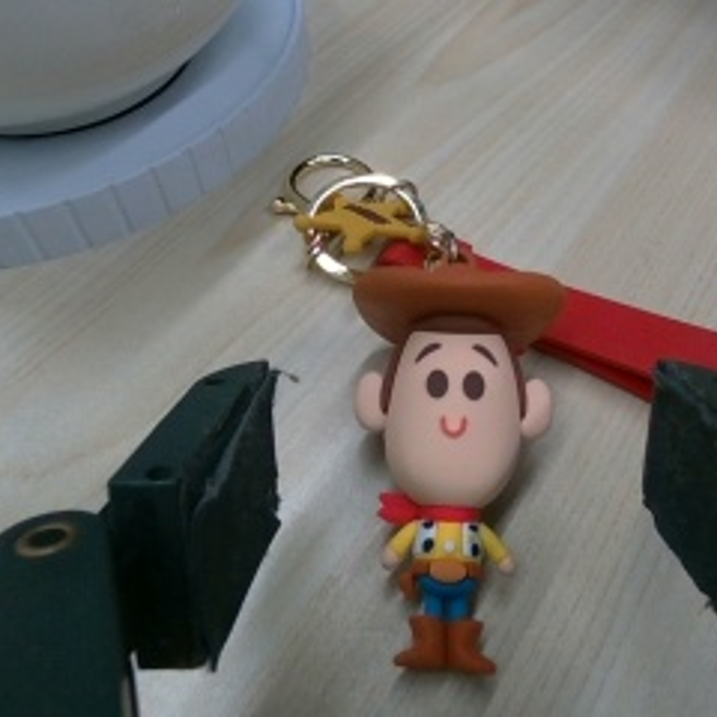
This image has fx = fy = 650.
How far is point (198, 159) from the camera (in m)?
0.16
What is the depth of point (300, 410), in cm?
13.3
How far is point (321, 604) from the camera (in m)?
0.11
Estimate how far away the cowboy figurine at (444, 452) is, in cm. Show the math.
True size ~ 6.5 cm
Edges: (427, 666), (459, 264)
Size in pixels = sqrt((459 - 427)**2 + (666 - 264)**2) = 403 px
Distance from the camera = focal length * true size / size in pixels = 650 * 6.5 / 403 = 10.5 cm
